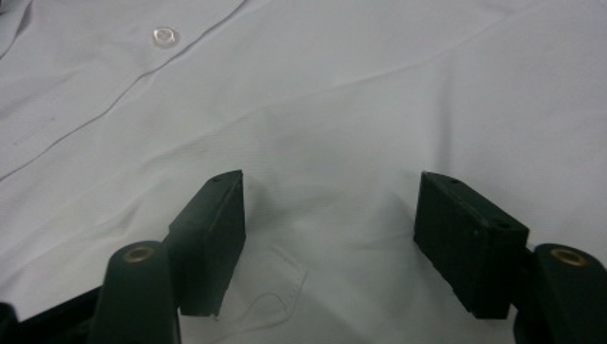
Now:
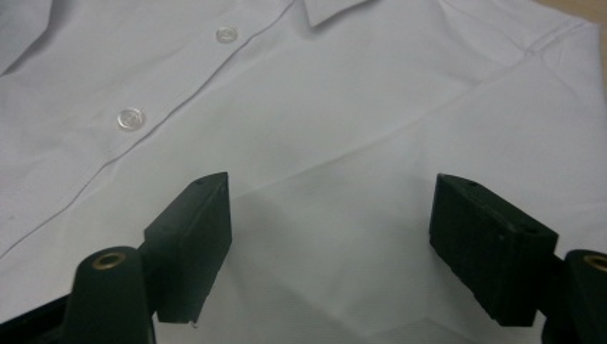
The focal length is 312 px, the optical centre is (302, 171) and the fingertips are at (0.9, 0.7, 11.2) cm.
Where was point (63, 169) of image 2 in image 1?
[99, 80]
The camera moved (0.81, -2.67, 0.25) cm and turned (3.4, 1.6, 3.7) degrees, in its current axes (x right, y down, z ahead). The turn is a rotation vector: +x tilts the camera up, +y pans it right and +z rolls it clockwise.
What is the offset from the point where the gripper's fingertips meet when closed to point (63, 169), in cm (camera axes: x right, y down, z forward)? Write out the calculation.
Match in image 1: (99, 80)
Lens distortion: small
Without the rotation = (99, 80) rotated by (-3.4, -1.6, -3.7) degrees = (84, 112)
Parallax in y = 112 - 169 = -57 px
Pixels from centre = 112 - 171 = -59 px
Depth = (focal length × move down - pixels from centre × move ahead) / parallax = (312 × (-2.67) - (-59) × 0.25) / (-57) = (-833.04 - (-14.75)) / (-57) = -818.29 / (-57) = 14.4 cm
Right of the camera ≈ -11.2 cm
Down from the camera ≈ -0.1 cm
Offset = (right, down, depth) - fingertips = (-11.2, -0.1, 14.4) - (0.9, 0.7, 11.2) = (-12.1, -0.8, 3.2) cm
Between the fingers? no
